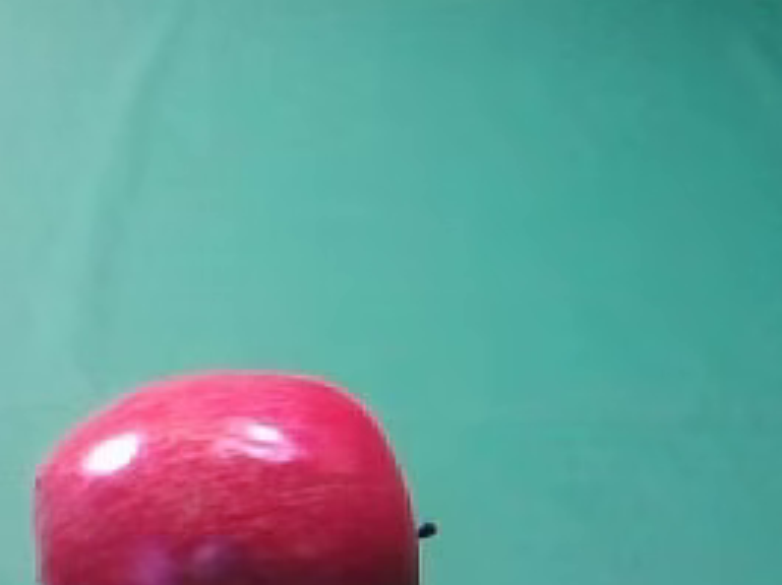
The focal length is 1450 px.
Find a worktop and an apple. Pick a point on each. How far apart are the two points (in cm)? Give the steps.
Worktop: pixel (671, 314), depth: about 43.0 cm
Apple: pixel (222, 562), depth: about 24.2 cm
Offset across the image: about 12.9 cm
Depth offset = 43.0 - 24.2 = 18.8 cm
Straight-line distance = sqrt(offset across the image^2 + depth offset^2) = sqrt(12.9^2 + 18.8^2) = 22.8 cm
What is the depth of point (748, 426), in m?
0.39
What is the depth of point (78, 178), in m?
0.50
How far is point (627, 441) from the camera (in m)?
0.38
